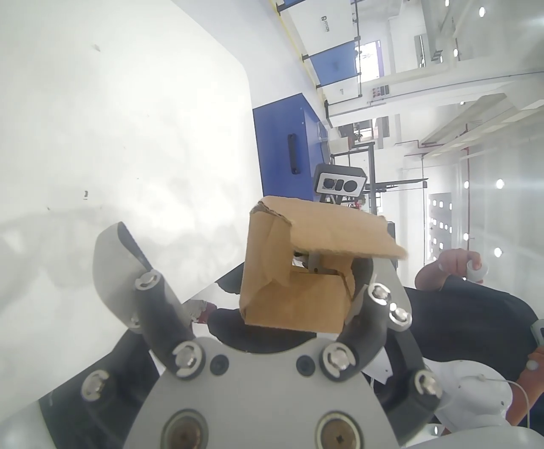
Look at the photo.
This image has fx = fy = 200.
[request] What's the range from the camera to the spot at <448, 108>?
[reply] 17.2 feet.
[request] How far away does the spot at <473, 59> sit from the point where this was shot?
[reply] 12.1 feet.
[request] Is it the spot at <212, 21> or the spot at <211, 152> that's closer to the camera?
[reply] The spot at <211, 152>.
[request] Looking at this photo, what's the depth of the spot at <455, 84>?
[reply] 13.4 feet.
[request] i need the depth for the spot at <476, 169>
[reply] 16.7 feet.
